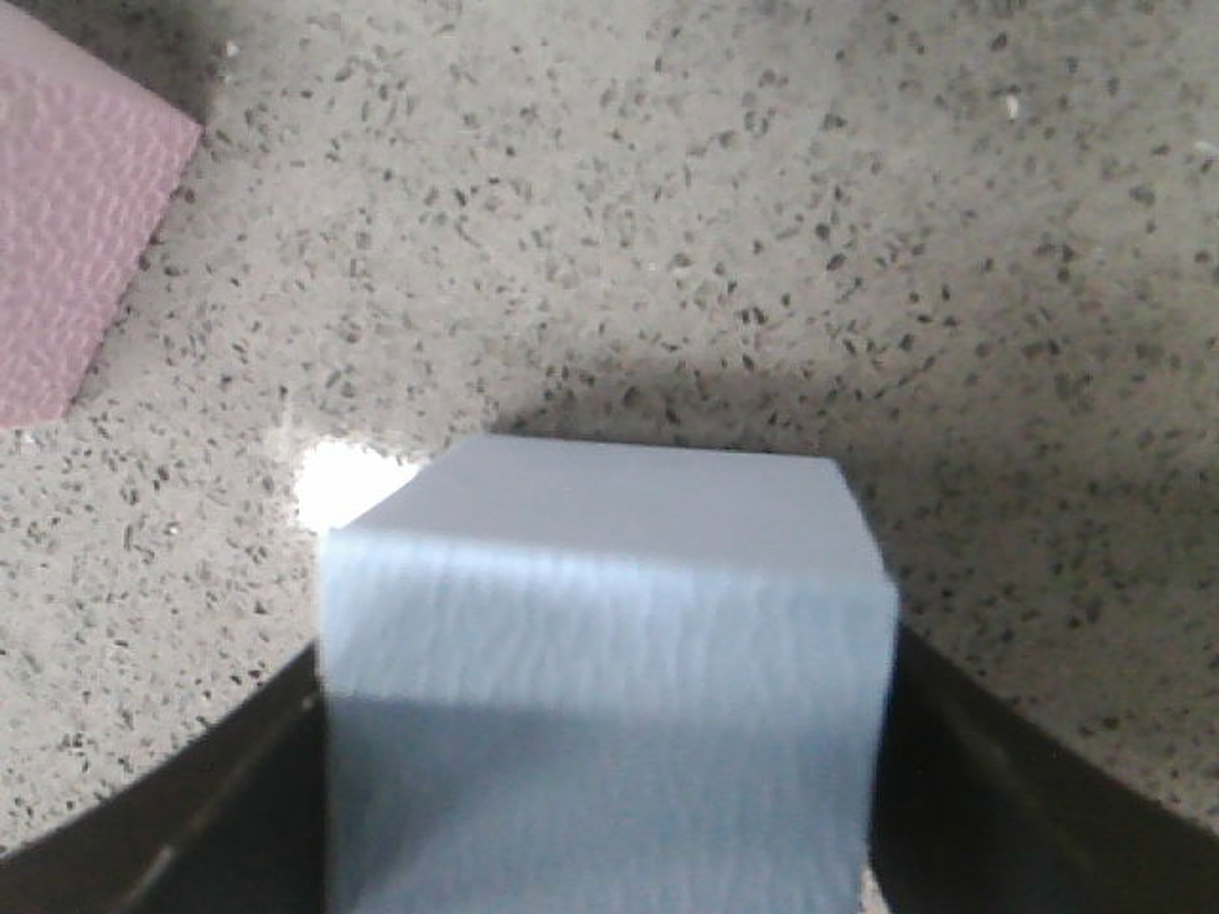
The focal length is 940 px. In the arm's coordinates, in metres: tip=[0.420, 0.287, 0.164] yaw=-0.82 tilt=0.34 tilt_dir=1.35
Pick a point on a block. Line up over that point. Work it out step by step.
Block: pixel (600, 650)
Spot straight below the gripper: (627, 692)
Error right in the image ≈ 0.001 m
Error up in the image ≈ 0.011 m
Image right, in the arm's axes = (cos(yaw), sin(yaw)) = (cos(-0.82), sin(-0.82)) = (0.682, -0.731)
Image up, in the arm's axes = (-sin(yaw), cos(yaw)) = (0.731, 0.682)
Move = error right · image right + error up · image up = 0.001 · (0.682, -0.731) + 0.011 · (0.731, 0.682) = (0.009, 0.007) m
Goal = tip + move = (0.420, 0.287) + (0.009, 0.007) = (0.429, 0.294) m
Distance to move = √(0.009² + 0.007²) = 0.011 m
Lined up before moving (within 0.02 m)? 0.011 < 0.02, so yes
